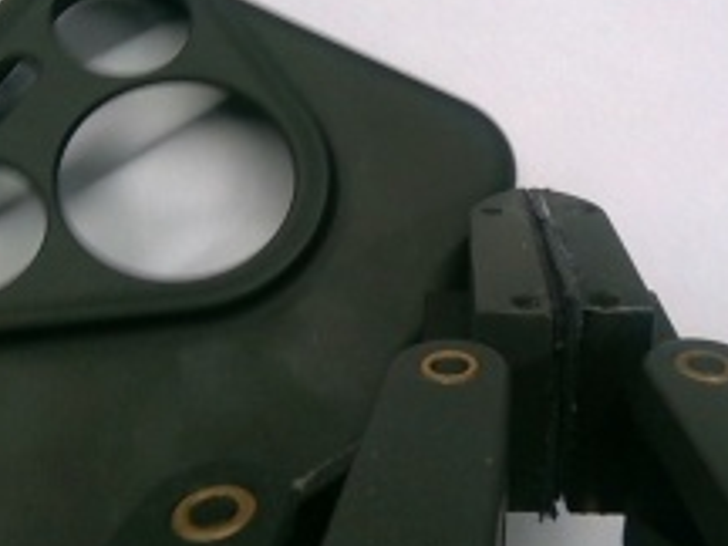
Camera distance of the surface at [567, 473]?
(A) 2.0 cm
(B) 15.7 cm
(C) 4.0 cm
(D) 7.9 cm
(D)
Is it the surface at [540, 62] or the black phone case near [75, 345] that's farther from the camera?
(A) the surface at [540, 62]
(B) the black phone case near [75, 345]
(A)
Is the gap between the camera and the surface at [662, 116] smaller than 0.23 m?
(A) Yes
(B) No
(A)
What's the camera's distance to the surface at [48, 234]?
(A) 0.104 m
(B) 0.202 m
(A)
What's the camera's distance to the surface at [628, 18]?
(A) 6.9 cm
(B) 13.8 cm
(B)
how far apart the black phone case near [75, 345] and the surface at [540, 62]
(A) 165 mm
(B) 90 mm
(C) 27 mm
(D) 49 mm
(B)
